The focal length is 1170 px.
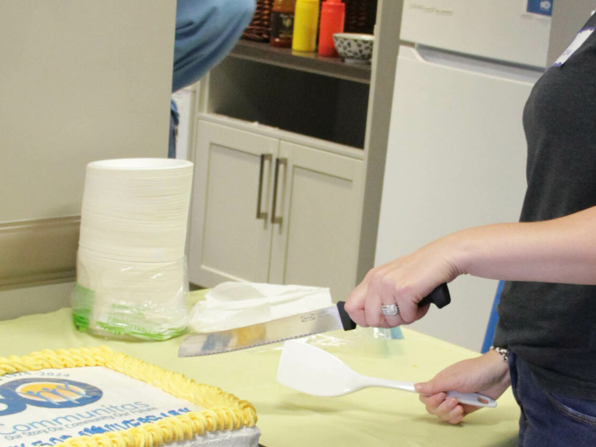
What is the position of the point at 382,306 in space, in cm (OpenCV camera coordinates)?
(9, 8, 122)

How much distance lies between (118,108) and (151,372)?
0.66 metres

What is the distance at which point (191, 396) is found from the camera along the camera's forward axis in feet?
4.69

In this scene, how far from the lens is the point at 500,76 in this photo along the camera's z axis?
3.59 m

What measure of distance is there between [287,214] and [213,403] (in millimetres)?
3139

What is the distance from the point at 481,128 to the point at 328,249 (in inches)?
38.0

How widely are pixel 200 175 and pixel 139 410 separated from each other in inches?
141

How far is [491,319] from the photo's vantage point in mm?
2415

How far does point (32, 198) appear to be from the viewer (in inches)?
77.0

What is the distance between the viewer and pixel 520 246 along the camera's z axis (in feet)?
3.73

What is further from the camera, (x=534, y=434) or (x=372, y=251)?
(x=372, y=251)

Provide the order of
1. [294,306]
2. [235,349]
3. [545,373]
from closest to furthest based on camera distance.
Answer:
1. [545,373]
2. [235,349]
3. [294,306]

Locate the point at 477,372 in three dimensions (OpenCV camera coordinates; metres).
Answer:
(0.25, 0.20, 1.61)

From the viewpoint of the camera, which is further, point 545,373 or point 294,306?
point 294,306

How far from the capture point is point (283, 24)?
4.70 meters

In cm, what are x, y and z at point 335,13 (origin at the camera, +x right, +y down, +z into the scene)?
(15, -82, 455)

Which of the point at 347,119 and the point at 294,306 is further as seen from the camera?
the point at 347,119

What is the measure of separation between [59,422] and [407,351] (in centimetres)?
77

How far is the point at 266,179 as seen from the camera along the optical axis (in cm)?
460

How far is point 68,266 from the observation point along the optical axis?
2027 millimetres

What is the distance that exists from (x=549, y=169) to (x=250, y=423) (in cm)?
45

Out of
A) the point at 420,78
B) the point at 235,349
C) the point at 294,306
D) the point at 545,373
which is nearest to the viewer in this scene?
the point at 545,373

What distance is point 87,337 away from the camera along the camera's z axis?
6.10 feet
